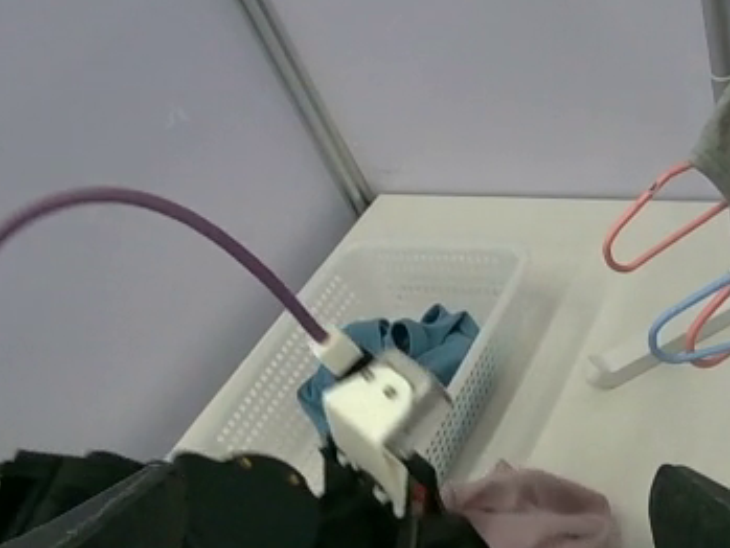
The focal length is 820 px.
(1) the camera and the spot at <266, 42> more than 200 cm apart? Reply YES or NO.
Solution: NO.
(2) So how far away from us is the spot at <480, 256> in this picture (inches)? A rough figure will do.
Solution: 35 in.
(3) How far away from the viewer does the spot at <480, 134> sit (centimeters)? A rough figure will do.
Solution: 107 cm.
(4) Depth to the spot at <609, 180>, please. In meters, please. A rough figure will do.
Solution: 1.00 m.
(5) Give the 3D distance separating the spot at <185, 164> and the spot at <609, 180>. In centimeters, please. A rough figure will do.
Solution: 53 cm.
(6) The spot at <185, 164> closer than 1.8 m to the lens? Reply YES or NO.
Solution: YES.
